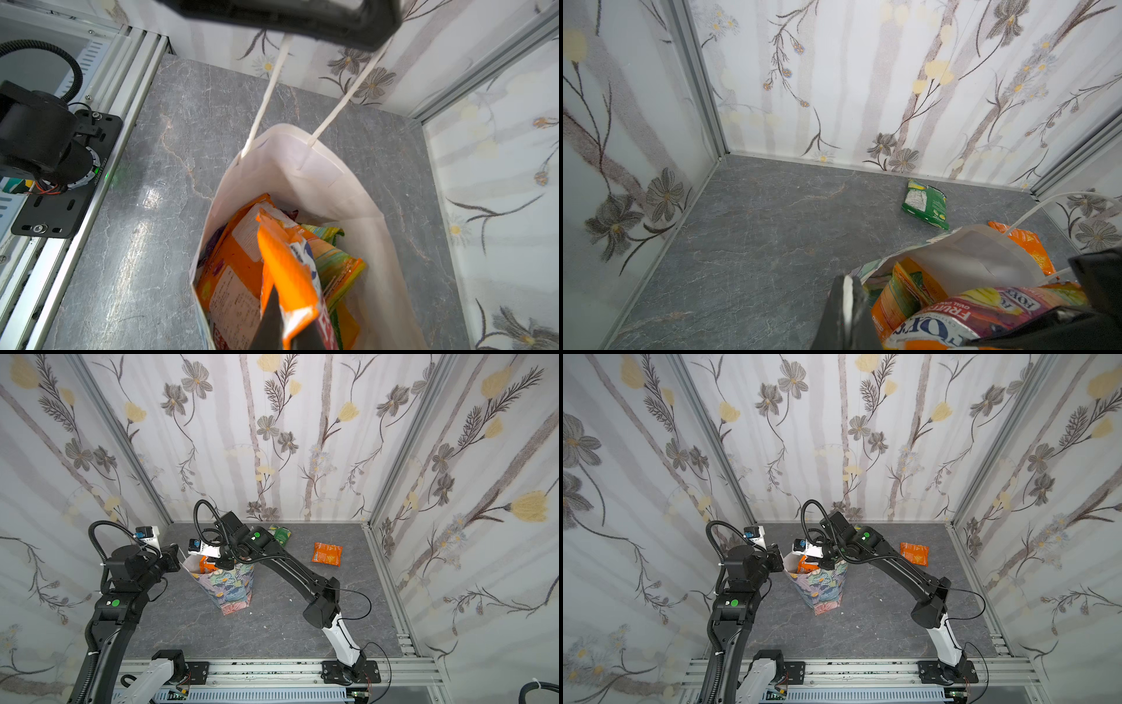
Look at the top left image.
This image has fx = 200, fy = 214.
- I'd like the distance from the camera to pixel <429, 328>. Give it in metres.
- Its depth is about 0.382 metres.
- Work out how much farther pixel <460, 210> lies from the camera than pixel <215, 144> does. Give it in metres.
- Pixel <460, 210> is farther by 0.064 metres.
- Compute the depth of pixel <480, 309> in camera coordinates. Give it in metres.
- Around 0.415 metres.
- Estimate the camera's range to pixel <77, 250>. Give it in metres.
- Approximately 0.309 metres.
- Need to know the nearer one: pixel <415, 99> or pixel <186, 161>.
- Should be pixel <186, 161>.
